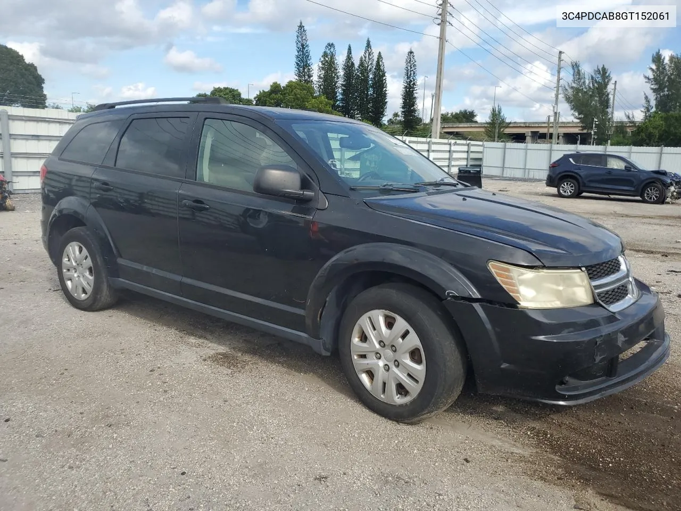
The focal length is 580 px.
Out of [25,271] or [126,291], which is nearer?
[126,291]

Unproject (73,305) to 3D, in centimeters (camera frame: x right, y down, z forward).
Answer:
(-244, 46, 531)

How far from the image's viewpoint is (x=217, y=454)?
2.95 metres

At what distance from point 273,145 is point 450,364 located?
1.87m

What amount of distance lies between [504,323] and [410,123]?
78006 mm

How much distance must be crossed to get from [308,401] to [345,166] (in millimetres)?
1521

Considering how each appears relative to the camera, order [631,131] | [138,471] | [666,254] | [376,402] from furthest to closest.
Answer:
[631,131]
[666,254]
[376,402]
[138,471]

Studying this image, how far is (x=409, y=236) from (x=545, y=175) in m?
31.7

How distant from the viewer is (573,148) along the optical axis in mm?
33094

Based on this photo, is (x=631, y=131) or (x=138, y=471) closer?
(x=138, y=471)

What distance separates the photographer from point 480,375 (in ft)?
9.90

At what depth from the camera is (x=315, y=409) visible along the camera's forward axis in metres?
3.46

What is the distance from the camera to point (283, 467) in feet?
9.34

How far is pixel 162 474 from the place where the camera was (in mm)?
2768

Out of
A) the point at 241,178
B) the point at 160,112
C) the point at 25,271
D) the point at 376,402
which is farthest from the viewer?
the point at 25,271

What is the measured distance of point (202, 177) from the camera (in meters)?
4.19

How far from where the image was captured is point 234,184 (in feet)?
13.1

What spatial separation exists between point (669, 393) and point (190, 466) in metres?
3.00

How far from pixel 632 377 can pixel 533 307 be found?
2.56ft

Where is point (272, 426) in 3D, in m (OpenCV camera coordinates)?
(-0.38, 0.96, 3.25)

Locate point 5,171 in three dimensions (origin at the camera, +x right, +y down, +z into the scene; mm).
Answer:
(-7788, -1961, 13492)

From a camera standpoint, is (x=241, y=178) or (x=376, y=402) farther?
(x=241, y=178)

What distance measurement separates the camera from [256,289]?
12.7 ft
